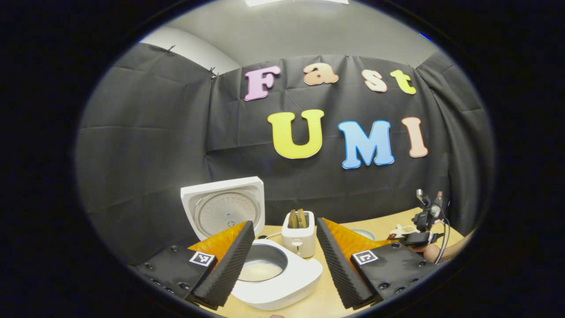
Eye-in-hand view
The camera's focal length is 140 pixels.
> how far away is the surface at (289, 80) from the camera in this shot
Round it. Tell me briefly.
The depth at the surface at (289, 80) is 88 centimetres.
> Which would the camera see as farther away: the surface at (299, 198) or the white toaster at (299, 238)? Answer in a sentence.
Checking the surface at (299, 198) against the white toaster at (299, 238), the farther from the camera turns out to be the surface at (299, 198).
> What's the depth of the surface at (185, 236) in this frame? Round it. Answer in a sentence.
The estimated depth of the surface at (185, 236) from the camera is 63 centimetres.
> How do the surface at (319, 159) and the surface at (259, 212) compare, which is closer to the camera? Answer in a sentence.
Of the surface at (319, 159) and the surface at (259, 212), the shallower in depth is the surface at (259, 212).
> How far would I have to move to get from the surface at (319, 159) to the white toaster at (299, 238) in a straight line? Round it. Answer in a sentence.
The straight-line distance between the surface at (319, 159) and the white toaster at (299, 238) is 52 centimetres.
